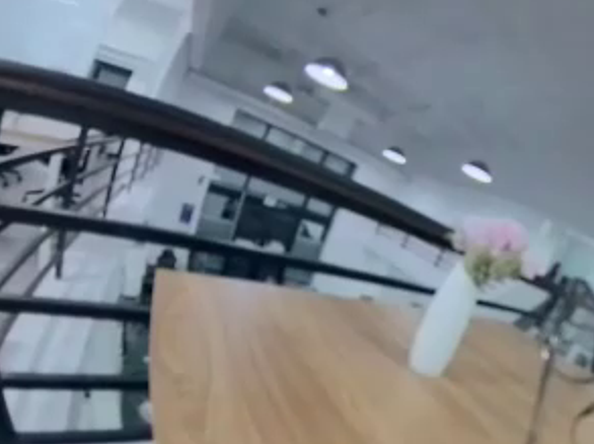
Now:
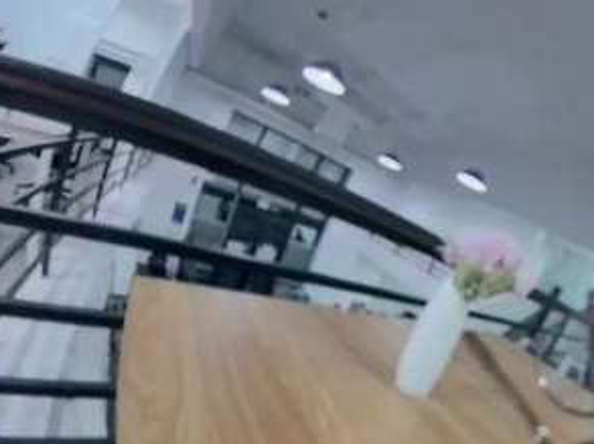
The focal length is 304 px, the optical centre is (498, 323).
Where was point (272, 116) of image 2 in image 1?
[275, 114]
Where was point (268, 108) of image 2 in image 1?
[271, 106]
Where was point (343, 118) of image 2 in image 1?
[346, 114]
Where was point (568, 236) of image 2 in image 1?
[575, 225]
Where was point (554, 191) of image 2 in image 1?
[559, 180]
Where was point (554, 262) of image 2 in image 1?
[561, 251]
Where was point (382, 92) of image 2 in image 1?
[385, 86]
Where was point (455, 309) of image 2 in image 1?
[464, 294]
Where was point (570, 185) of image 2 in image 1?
[576, 174]
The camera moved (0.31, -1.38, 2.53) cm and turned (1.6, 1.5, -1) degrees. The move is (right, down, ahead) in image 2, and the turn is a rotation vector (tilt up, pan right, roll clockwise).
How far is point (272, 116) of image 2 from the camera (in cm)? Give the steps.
Same point in image 1: (275, 114)
Lens distortion: too large to triangulate
Estimated depth ≈ 408.3 cm
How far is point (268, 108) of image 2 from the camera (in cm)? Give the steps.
Same point in image 1: (271, 106)
Lens distortion: too large to triangulate
Estimated depth ≈ 396.7 cm
